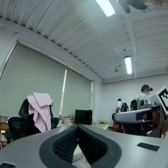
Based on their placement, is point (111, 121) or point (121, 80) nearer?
point (111, 121)

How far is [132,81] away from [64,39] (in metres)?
3.735

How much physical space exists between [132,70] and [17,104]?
4.299 metres

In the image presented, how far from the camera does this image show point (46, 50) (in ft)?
5.570

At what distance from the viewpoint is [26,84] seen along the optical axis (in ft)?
4.256

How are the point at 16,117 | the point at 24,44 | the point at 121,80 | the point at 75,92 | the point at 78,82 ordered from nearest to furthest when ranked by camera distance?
the point at 16,117 → the point at 24,44 → the point at 75,92 → the point at 78,82 → the point at 121,80

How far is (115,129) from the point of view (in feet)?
8.250

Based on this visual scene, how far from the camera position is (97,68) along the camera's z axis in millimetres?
3196

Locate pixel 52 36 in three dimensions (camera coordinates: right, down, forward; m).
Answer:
(-0.851, -1.362, 1.596)

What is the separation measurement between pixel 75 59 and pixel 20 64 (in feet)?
5.946

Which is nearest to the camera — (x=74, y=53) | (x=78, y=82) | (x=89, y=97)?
(x=74, y=53)

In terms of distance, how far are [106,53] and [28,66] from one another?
241.4cm

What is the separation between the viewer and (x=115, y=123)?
2.664 metres

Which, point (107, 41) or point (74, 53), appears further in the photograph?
point (74, 53)

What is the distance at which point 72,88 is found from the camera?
2.502 m

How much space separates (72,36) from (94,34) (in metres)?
0.571

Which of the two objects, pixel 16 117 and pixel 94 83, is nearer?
pixel 16 117

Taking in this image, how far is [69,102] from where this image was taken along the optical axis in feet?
7.422

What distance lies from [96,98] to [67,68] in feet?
6.765

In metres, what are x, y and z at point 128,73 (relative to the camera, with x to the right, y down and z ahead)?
(1.870, -0.477, 2.607)

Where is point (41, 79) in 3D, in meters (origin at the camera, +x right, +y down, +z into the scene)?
(-1.153, -0.130, 1.618)

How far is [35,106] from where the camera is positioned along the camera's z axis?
0.433 m

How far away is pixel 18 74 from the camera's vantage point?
1.168m
